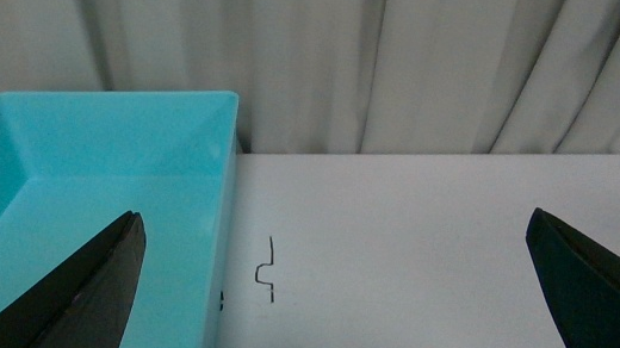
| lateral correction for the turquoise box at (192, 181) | left |
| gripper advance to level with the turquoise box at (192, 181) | 31.9 cm |
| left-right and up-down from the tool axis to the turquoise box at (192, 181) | 10.6 cm left / 24.0 cm down |
